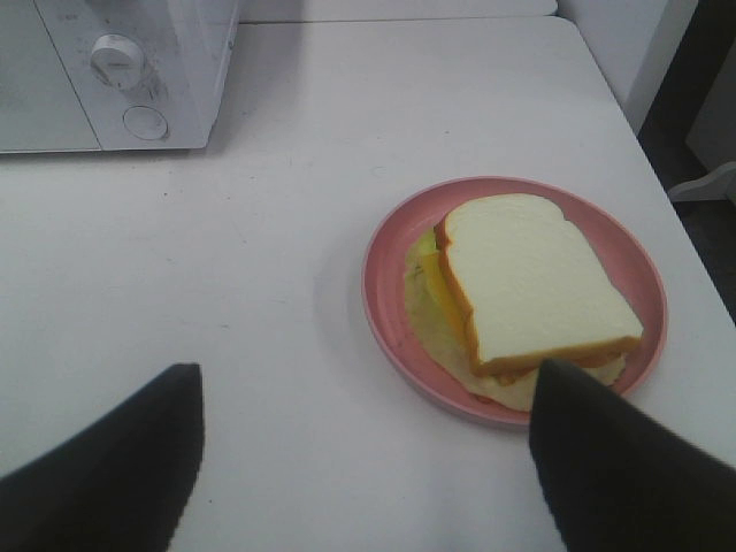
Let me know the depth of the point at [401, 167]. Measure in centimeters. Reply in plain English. About 51.9 centimetres.
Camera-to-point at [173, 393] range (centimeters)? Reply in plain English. Somewhere near 10.1 centimetres.
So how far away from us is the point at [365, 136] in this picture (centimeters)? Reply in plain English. The point at [365, 136] sits about 54.8 centimetres away.
